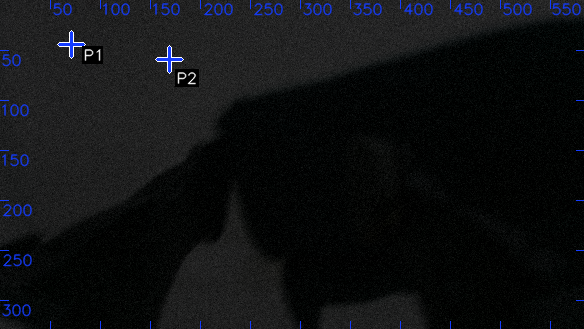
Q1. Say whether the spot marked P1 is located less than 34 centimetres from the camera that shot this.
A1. Yep

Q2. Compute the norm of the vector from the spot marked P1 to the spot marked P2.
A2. 11.7 centimetres

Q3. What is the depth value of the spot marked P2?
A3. 20.1 centimetres

